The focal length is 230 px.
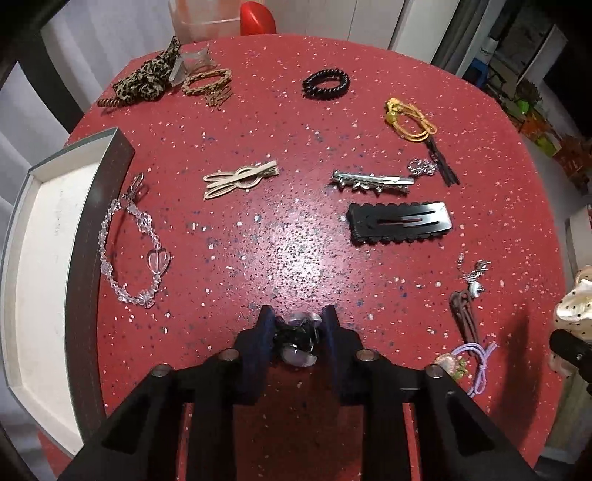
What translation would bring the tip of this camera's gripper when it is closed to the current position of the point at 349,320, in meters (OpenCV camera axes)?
(0.032, 0.007, 0.002)

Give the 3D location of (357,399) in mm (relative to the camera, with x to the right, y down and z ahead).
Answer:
(20, 50, 65)

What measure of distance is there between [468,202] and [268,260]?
7.40 inches

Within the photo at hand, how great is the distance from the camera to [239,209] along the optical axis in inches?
5.87

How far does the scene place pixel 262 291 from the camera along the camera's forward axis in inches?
5.32

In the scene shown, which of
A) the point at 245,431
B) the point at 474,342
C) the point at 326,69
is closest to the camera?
the point at 245,431

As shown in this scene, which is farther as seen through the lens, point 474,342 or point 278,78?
point 278,78

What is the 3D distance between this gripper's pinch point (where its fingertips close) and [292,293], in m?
0.012

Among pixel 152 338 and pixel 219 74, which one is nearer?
pixel 152 338

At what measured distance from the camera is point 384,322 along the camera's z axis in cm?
13.4

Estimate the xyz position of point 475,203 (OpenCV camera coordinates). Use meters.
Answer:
(0.171, -0.048, 0.168)

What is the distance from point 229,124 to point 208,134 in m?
0.020

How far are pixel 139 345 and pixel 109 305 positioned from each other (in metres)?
0.040

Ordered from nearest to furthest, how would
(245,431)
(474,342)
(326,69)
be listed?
(245,431) → (474,342) → (326,69)

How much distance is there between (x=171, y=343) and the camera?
0.398 ft

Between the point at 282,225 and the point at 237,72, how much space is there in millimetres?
213

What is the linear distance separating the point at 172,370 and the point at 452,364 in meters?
0.164

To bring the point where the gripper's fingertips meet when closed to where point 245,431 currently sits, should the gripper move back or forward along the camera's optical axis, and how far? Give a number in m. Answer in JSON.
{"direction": "back", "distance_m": 0.022}

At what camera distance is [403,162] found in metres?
0.171

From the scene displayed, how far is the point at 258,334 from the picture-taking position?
0.094m

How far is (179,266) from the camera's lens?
13.6 cm

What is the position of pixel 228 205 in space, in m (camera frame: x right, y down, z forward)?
(-0.048, -0.032, 0.150)

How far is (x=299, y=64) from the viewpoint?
0.699 ft

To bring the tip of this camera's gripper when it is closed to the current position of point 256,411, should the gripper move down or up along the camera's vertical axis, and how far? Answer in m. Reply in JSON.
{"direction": "down", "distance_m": 0.062}

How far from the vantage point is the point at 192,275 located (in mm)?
135

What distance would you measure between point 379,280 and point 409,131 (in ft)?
0.518
